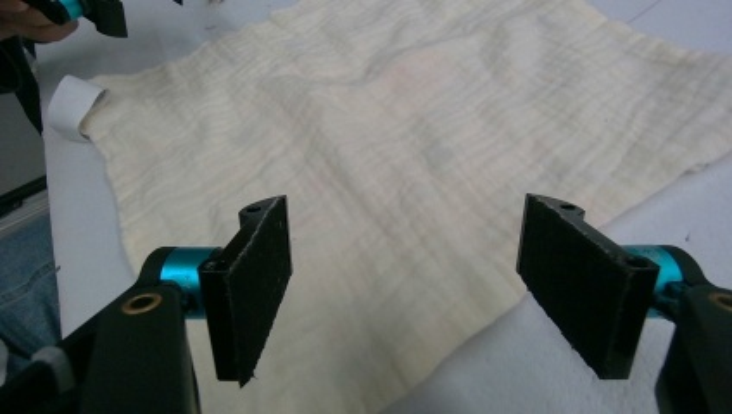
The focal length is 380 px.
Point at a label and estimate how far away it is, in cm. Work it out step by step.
Position in the image: (73, 104)
Edges: (63, 135), (83, 80)
Size in pixels = sqrt((83 - 63)**2 + (135 - 80)**2) = 59 px
Physical size ~ 4.0 cm
Depth = focal length * physical size / size in pixels = 380 * 4.0 / 59 = 25.8 cm
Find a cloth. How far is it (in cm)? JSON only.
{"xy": [406, 130], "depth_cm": 19.6}
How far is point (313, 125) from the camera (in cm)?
21.0
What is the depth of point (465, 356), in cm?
12.6
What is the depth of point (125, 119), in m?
0.254
